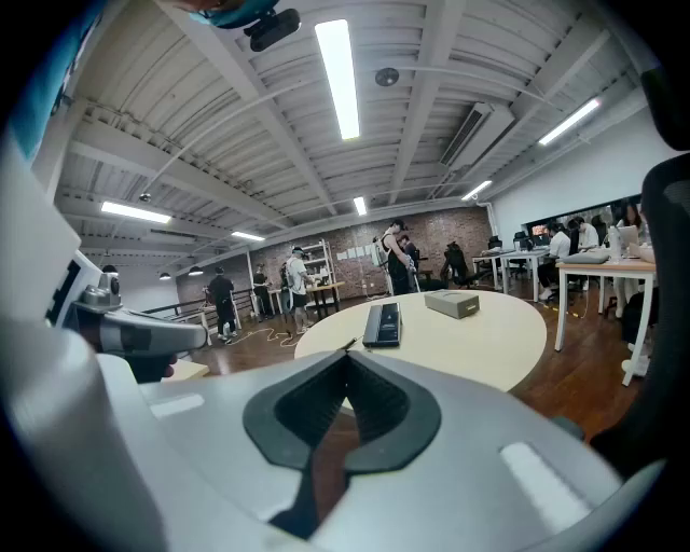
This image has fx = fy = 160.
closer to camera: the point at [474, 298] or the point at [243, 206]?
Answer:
the point at [474, 298]
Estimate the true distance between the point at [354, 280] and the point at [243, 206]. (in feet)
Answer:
11.9 ft
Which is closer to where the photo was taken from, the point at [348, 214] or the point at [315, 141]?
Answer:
the point at [315, 141]
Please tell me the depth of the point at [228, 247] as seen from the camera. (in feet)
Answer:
16.4 ft
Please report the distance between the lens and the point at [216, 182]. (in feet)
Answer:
6.8 ft
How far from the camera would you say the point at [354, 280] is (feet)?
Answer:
16.8 ft
